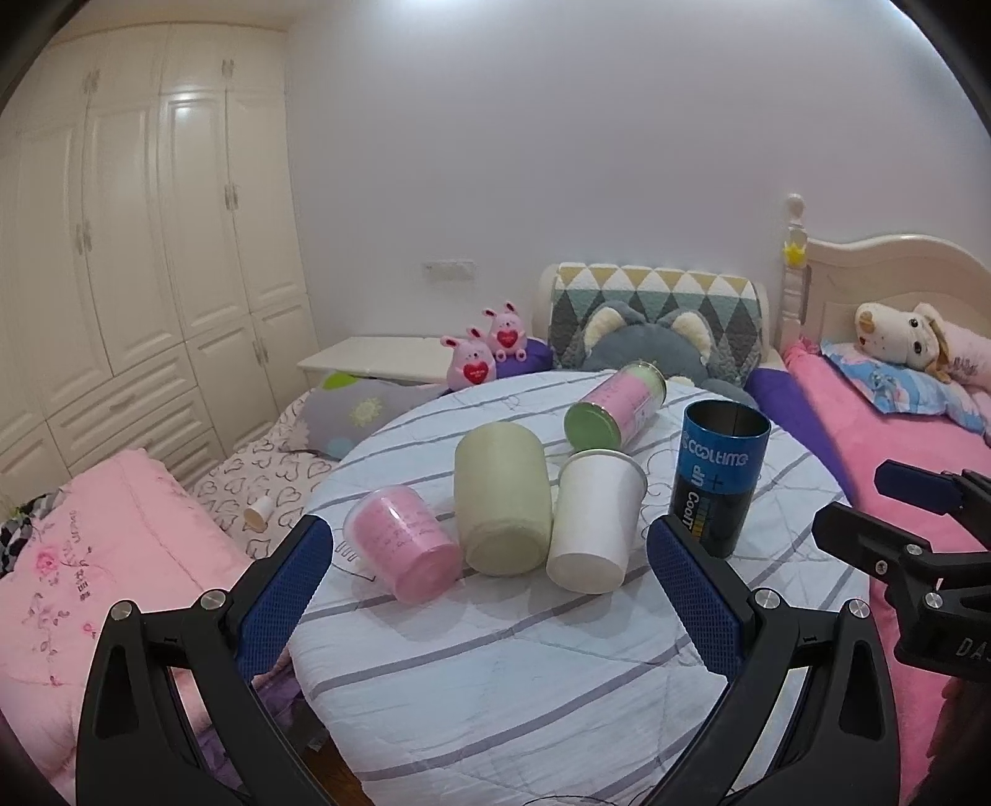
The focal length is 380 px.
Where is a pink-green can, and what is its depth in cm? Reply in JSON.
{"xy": [614, 412], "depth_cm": 35.1}
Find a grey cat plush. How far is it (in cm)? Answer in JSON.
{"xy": [617, 336], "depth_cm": 97.4}
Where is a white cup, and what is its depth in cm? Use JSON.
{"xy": [604, 488], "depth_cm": 24.9}
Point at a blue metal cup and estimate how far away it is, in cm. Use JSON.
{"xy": [731, 438], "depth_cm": 19.8}
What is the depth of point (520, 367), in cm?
100.5
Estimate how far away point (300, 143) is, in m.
1.472
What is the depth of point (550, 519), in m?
0.258
